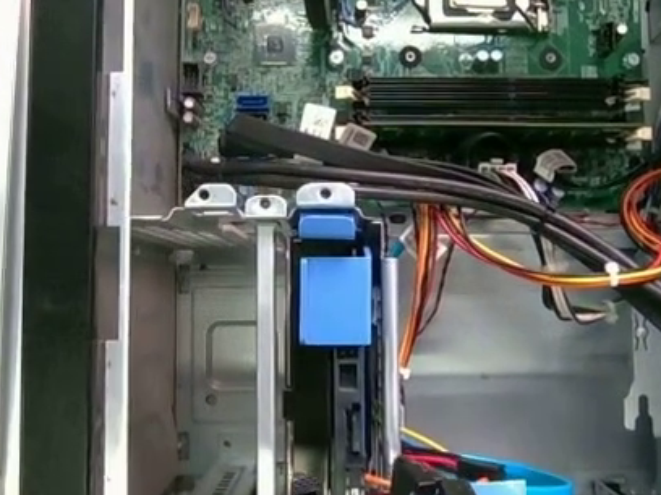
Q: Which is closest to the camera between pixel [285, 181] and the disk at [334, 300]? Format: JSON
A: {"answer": "disk at [334, 300]"}
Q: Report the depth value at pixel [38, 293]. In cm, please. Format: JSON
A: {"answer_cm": 17.3}
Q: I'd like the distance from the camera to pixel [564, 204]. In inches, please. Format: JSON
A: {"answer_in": 13.1}
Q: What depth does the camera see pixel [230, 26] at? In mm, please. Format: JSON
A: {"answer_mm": 337}
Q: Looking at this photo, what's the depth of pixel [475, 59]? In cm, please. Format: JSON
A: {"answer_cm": 33.1}
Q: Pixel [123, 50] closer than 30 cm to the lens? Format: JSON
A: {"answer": true}
